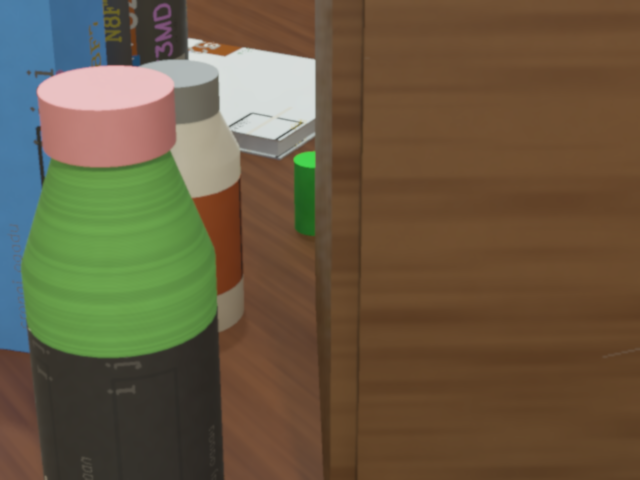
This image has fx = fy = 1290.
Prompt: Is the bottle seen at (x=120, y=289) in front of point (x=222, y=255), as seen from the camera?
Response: Yes.

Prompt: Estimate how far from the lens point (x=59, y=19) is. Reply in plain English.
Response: Roughly 40.2 cm.

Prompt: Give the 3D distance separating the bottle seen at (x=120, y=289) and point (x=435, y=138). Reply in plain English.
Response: It comes to 7.7 cm.

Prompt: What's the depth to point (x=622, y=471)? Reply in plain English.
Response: Its depth is about 31.4 cm.

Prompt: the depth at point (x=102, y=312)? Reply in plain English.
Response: 28.7 cm, roughly.

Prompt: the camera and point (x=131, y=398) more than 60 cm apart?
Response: No.

